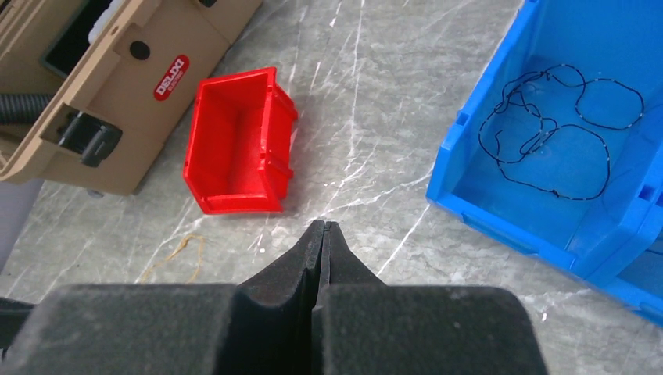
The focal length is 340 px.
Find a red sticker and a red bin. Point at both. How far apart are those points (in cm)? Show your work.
Red sticker: at (178, 68), depth: about 50.6 cm
Red bin: at (238, 172), depth: about 50.0 cm
Gap across the image: about 18.2 cm
Depth gap = 50.6 - 50.0 = 0.6 cm
Distance = sqrt(gap across the image^2 + depth gap^2) = sqrt(18.2^2 + 0.6^2) = 18.2 cm
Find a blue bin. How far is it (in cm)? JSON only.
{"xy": [567, 203], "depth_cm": 34.8}
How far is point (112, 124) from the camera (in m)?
0.442
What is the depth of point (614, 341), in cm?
30.9
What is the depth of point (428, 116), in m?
0.428
